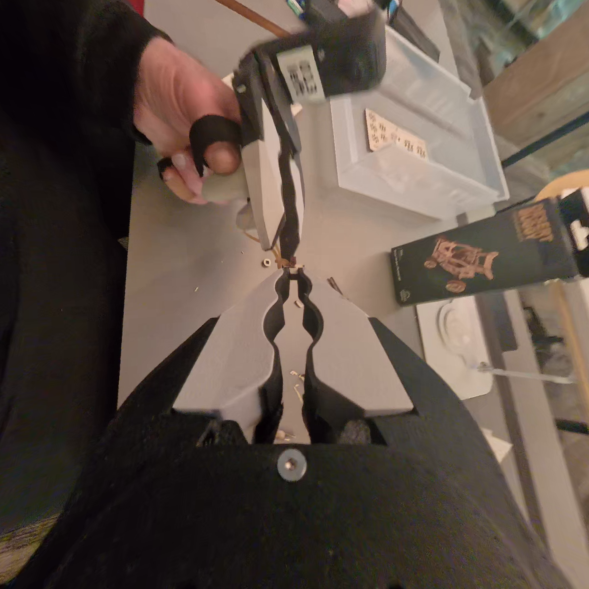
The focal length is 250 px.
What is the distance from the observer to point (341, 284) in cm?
34.0

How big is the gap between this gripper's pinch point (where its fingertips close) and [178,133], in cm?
15.6

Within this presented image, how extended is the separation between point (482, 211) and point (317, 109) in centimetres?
46.0

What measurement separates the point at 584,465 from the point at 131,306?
3219 millimetres

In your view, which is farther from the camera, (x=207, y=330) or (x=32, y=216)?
(x=32, y=216)

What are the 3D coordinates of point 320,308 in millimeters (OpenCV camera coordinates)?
(11, 6, 100)

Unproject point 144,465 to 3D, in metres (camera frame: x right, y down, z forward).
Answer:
(-0.032, 0.036, 0.052)

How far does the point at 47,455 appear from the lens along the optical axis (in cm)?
18.9

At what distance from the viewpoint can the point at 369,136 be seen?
0.434 m

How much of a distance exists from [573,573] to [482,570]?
0.742 metres

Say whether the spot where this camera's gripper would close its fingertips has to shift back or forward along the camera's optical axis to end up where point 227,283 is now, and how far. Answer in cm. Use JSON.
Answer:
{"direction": "forward", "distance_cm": 11.5}

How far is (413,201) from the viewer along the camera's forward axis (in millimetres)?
426

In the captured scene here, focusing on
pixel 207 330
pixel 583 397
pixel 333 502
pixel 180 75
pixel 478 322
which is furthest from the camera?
pixel 478 322

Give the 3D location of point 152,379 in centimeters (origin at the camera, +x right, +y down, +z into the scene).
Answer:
(-4.1, 2.4, 7.1)

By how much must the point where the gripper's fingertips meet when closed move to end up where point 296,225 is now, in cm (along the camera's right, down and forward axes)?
(0.1, -3.6, 3.1)

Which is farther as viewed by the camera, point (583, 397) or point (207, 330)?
point (583, 397)

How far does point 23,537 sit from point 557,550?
1157mm

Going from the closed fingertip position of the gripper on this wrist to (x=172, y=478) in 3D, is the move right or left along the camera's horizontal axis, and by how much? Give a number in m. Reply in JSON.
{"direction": "left", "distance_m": 0.024}

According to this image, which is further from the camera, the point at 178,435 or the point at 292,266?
the point at 292,266

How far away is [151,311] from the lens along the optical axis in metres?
0.228

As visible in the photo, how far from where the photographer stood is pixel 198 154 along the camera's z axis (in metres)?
0.168

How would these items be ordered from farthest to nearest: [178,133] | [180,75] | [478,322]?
[478,322], [178,133], [180,75]

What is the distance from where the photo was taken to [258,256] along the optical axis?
29.1 cm

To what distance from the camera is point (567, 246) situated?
0.252 meters

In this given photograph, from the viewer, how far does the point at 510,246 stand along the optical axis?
28.5cm

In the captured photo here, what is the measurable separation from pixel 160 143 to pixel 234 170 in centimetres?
9.9

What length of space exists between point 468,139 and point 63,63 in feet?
1.941
